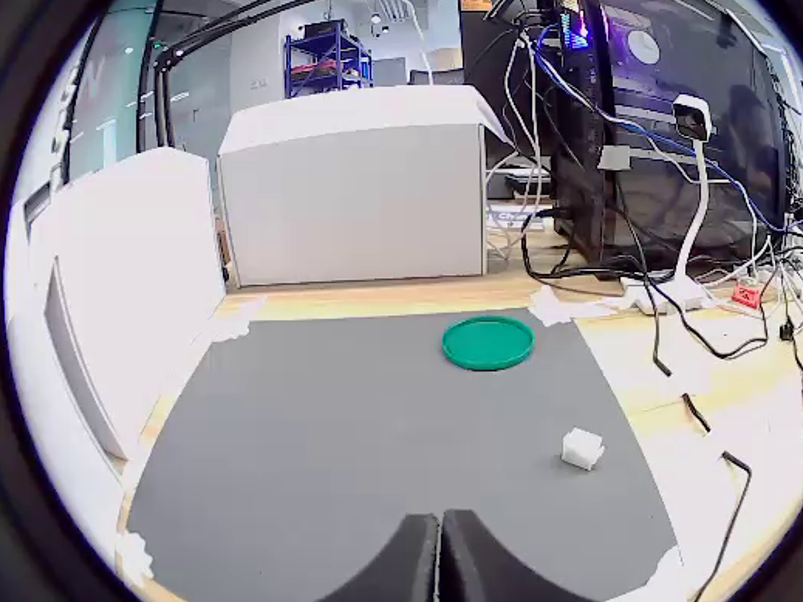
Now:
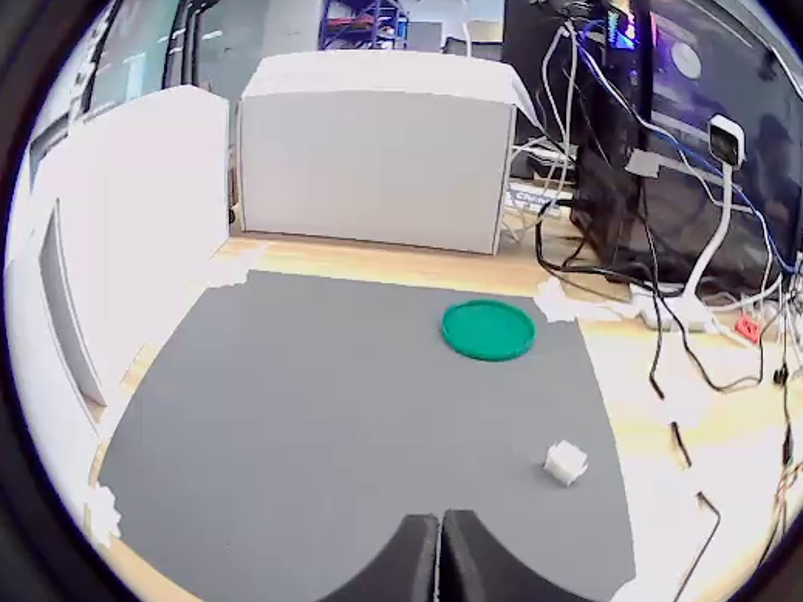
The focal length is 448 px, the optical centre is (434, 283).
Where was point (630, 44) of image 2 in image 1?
[585, 42]
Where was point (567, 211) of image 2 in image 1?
[549, 222]
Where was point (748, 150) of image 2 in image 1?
[716, 123]
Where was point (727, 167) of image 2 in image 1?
[698, 143]
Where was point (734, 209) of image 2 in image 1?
[712, 184]
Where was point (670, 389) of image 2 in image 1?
[676, 365]
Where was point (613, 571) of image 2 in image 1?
[651, 543]
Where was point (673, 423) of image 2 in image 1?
[684, 395]
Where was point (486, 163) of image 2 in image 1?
[462, 185]
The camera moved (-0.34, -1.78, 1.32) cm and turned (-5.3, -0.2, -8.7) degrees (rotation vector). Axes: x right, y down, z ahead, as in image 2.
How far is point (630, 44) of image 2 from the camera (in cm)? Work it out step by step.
Same point in image 1: (585, 42)
Lens distortion: too large to triangulate
Depth ≈ 38.0 cm
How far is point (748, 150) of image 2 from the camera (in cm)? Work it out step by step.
Same point in image 1: (716, 123)
Lens distortion: too large to triangulate
Depth ≈ 39.0 cm
